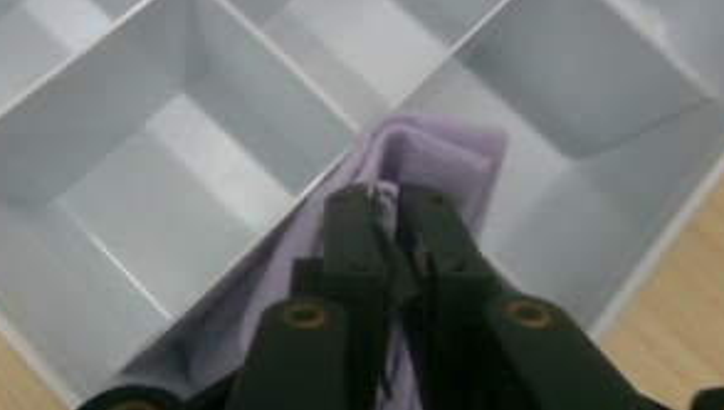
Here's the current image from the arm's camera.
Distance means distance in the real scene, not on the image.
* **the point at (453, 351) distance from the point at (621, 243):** 76 mm
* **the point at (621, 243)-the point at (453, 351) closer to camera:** The point at (453, 351)
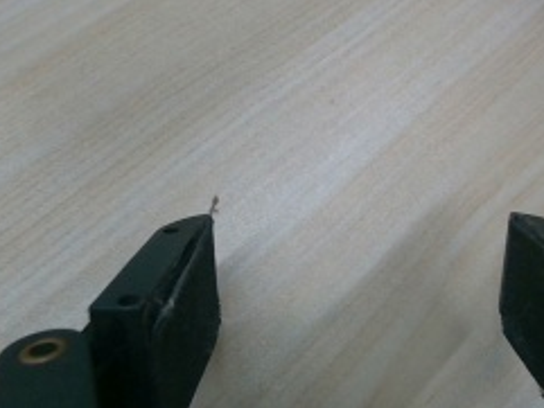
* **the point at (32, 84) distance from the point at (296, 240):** 80 mm
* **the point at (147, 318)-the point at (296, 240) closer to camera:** The point at (147, 318)
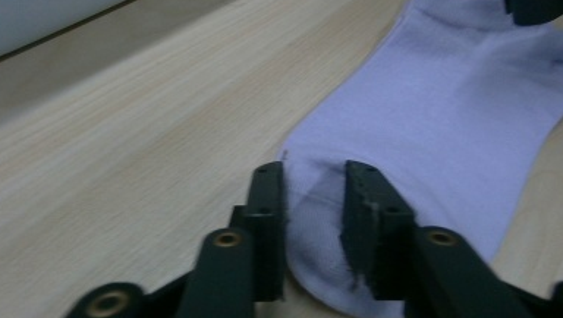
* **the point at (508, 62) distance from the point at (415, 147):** 90 mm
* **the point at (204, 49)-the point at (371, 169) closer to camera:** The point at (371, 169)
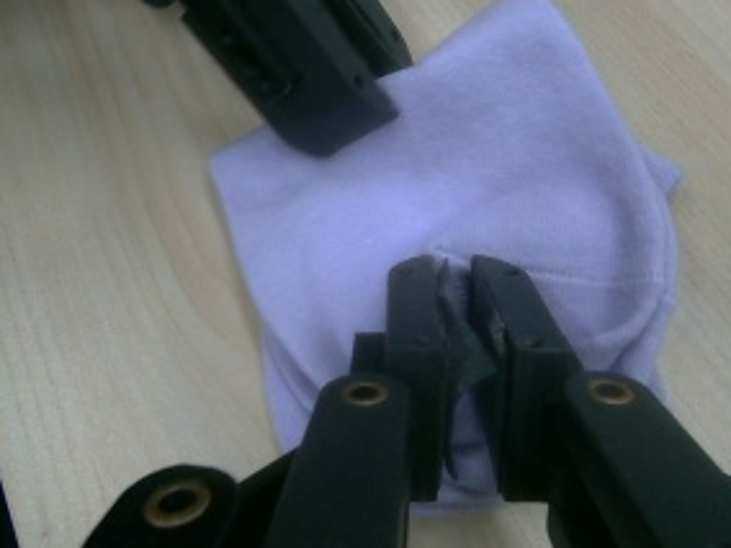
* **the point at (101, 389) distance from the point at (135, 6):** 110 mm
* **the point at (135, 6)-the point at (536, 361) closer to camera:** The point at (536, 361)
